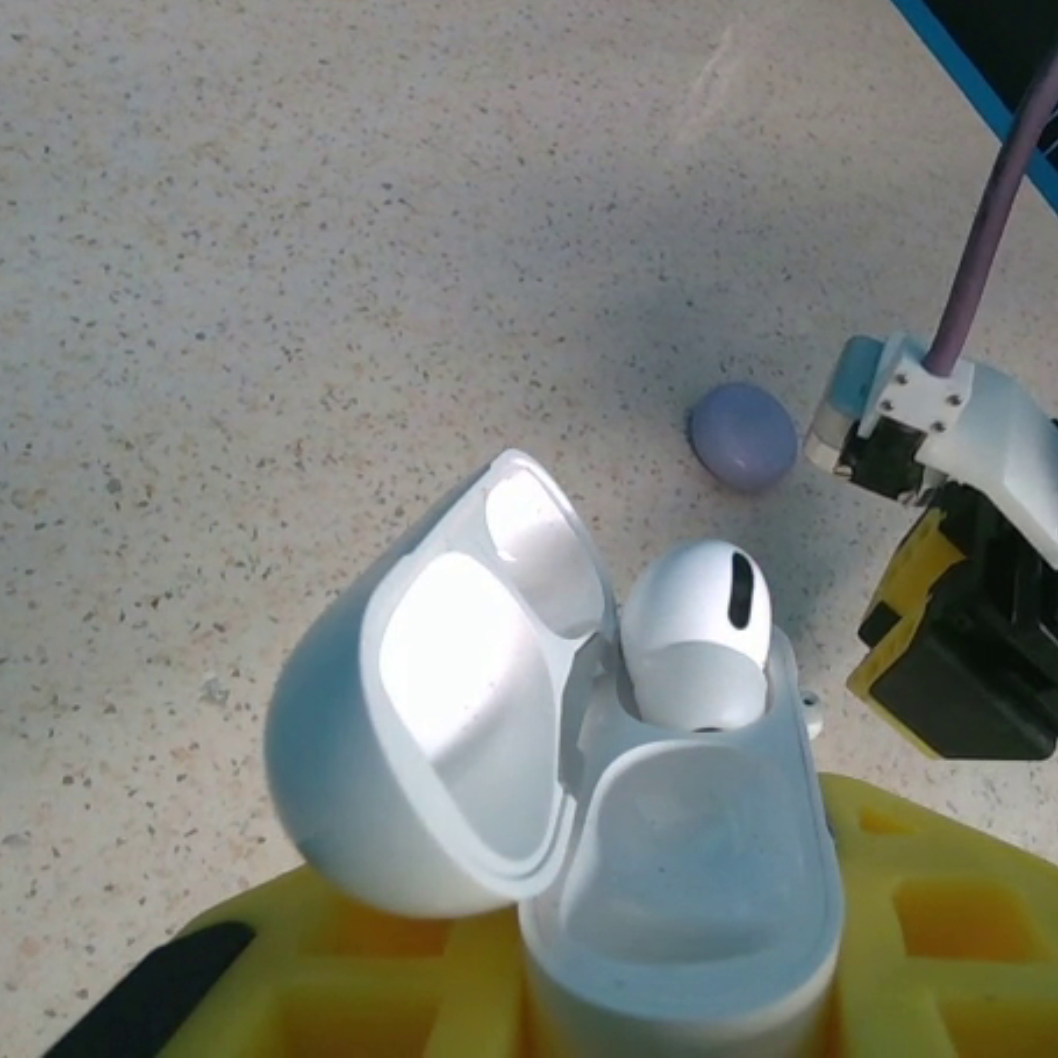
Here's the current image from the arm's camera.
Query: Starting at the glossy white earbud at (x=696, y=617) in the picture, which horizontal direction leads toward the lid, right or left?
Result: Left.
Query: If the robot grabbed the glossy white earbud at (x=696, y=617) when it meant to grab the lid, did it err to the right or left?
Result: Right.
